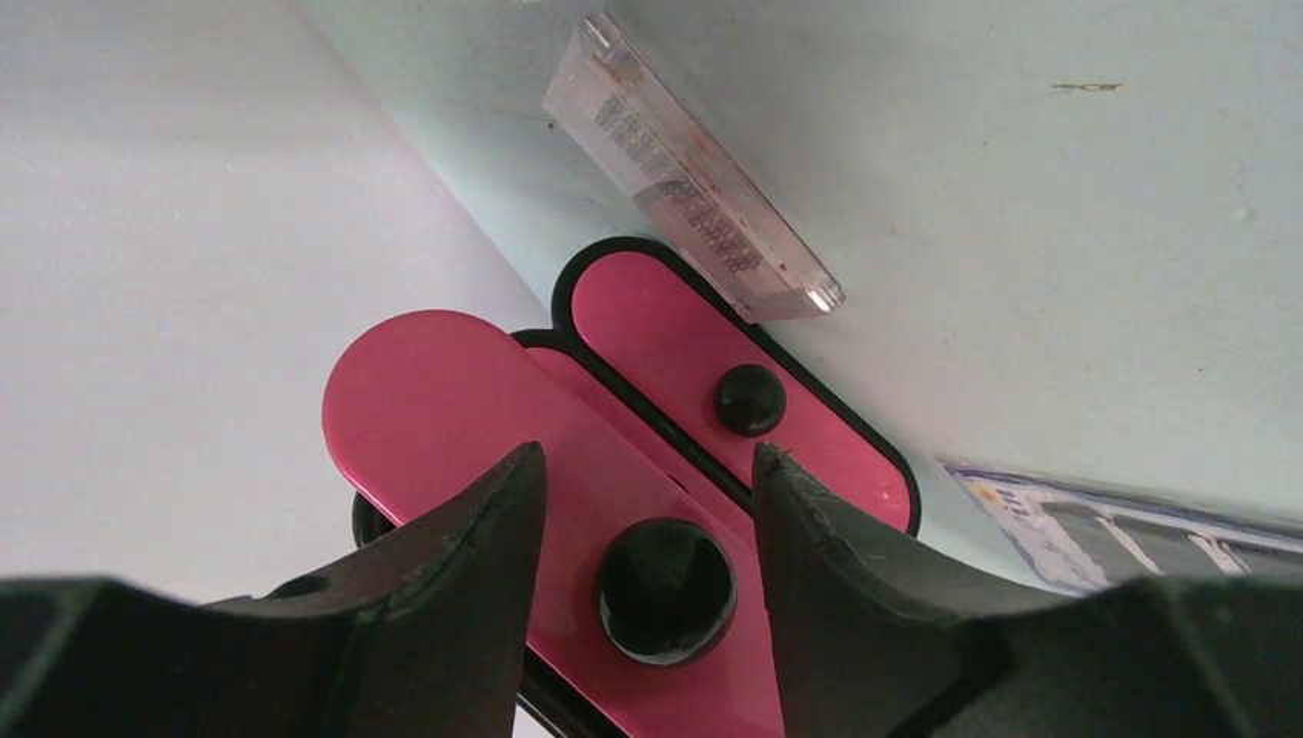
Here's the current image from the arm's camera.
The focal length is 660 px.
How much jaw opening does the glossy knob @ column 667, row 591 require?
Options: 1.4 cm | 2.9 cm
2.9 cm
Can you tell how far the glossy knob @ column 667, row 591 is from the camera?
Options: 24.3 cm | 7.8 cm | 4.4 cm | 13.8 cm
13.8 cm
